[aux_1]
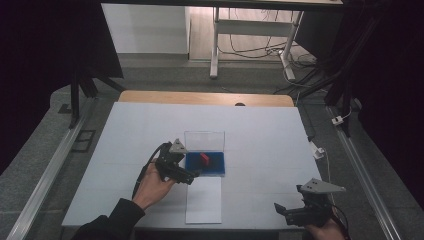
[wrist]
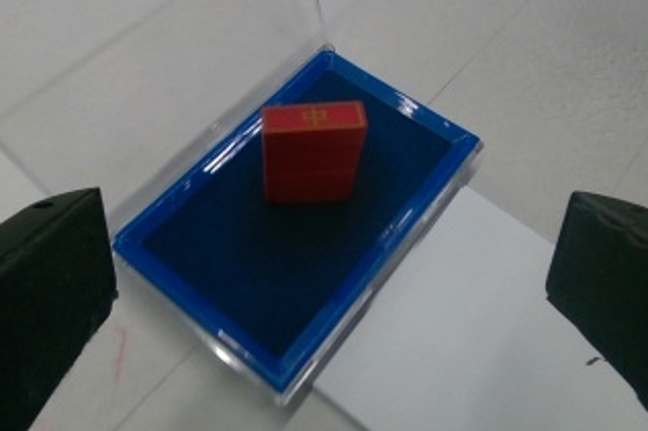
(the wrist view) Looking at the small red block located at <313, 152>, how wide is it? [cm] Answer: 3.1
